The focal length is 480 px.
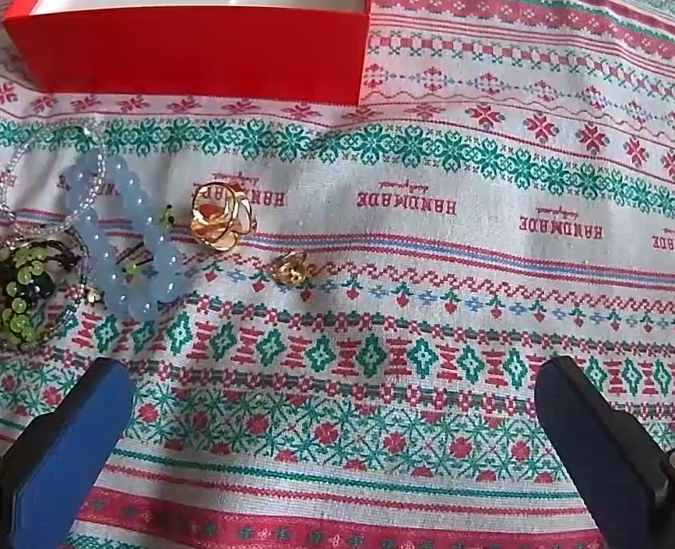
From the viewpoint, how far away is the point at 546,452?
150mm

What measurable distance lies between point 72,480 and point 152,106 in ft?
0.619

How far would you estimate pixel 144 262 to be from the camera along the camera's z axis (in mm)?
186

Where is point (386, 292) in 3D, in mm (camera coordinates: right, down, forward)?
(19, 7, 183)

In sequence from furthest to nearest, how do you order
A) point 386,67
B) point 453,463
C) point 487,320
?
point 386,67 → point 487,320 → point 453,463

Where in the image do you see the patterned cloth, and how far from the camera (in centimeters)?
(509, 182), 19.8 centimeters

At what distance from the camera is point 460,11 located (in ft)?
0.811

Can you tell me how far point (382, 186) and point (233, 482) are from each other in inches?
5.07

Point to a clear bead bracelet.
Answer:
[41,165]

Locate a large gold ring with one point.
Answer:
(220,216)

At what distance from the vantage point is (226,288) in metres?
0.184

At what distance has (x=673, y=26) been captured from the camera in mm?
246

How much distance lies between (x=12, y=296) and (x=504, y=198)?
0.681ft

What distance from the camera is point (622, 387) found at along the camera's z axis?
16.2cm

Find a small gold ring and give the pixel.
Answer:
(292, 269)

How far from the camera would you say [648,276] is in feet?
0.614

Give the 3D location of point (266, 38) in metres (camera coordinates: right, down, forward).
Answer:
(-0.030, -0.098, 0.182)

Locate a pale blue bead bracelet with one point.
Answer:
(128, 229)

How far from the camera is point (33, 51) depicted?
18.7 centimetres

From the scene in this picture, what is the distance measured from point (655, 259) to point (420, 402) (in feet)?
0.439

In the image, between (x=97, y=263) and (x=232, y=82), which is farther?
(x=232, y=82)

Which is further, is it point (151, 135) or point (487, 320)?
point (151, 135)
